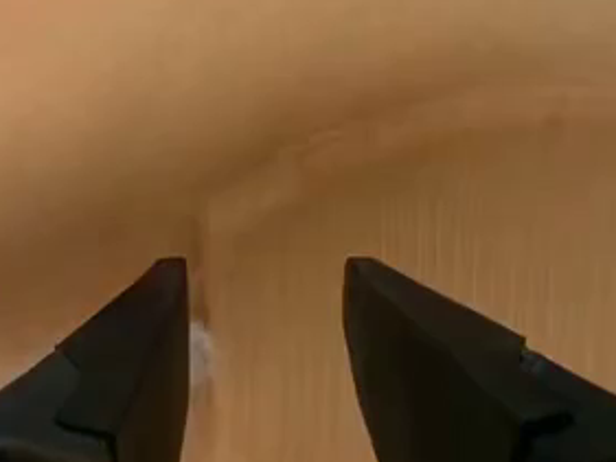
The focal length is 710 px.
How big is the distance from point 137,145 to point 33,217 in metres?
0.03

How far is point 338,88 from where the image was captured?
180mm

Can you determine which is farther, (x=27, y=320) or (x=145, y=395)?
(x=27, y=320)

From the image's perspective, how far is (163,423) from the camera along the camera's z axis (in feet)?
0.26

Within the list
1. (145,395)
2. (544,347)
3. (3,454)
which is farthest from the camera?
(544,347)

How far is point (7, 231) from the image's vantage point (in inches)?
6.37

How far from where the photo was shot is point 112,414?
62 mm

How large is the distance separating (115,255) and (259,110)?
0.05 m

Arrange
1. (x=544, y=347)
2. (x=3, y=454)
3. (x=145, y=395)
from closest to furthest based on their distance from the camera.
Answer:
(x=3, y=454), (x=145, y=395), (x=544, y=347)

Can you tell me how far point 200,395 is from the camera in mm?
160

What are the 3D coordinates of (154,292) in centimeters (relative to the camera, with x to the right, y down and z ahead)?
(-2.0, 0.8, 9.1)

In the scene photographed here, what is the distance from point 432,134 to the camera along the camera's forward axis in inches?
7.03

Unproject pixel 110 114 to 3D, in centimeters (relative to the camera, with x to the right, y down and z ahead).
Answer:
(-4.9, -2.9, 17.0)

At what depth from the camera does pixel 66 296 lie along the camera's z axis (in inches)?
6.65

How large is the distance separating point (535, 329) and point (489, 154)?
0.138 ft

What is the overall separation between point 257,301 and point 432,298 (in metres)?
0.08

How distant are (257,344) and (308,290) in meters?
0.02

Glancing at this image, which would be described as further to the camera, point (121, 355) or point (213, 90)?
point (213, 90)

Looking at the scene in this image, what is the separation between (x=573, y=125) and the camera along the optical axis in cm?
17.5

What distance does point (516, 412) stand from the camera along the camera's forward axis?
0.220 feet

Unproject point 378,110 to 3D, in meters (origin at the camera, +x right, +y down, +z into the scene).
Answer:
(0.017, -0.030, 0.181)
